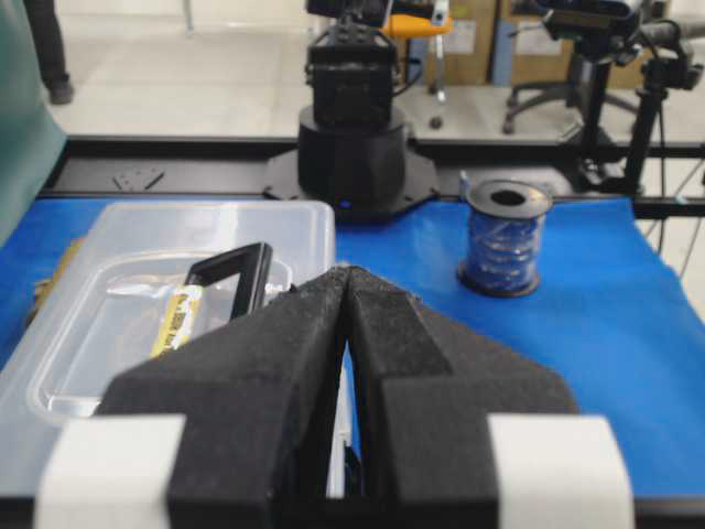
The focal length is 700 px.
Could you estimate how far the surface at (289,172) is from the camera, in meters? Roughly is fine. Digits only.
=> 0.88
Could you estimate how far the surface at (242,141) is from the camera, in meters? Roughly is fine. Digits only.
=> 0.94
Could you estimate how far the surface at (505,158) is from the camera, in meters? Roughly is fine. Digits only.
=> 0.95
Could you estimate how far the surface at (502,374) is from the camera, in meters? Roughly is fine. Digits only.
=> 0.07
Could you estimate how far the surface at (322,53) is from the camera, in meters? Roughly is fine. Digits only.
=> 0.73
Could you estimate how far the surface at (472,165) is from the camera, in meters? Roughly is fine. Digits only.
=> 0.92
